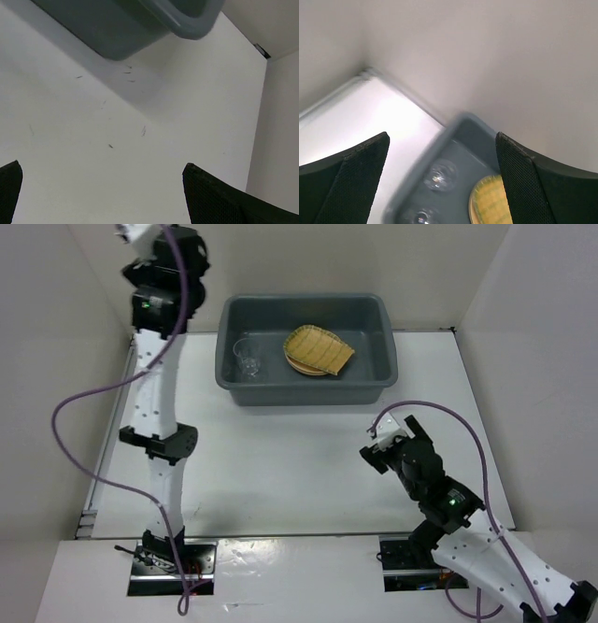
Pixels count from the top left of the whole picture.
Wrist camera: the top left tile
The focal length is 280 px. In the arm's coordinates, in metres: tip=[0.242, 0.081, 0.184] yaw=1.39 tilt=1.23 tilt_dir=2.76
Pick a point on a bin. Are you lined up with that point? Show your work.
Bin: pixel (120, 13)
Where the gripper would land if lowered vertically: (26, 193)
Offset right in the image ≈ 0.059 m
Offset up in the image ≈ 0.186 m
Image right, in the arm's axes = (cos(yaw), sin(yaw)) = (cos(1.39), sin(1.39)) = (0.180, 0.984)
Image up, in the arm's axes = (-sin(yaw), cos(yaw)) = (-0.984, 0.180)
Move = offset right * image right + offset up * image up = 0.059 * (0.180, 0.984) + 0.186 * (-0.984, 0.180) = (-0.172, 0.092) m
Target = tip + move = (0.242, 0.081) + (-0.172, 0.092) = (0.070, 0.173) m
Distance to move = sqrt((-0.172)^2 + 0.092^2) = 0.195 m
Lined up (within 0.02 m)? 0.195 >= 0.02, so no
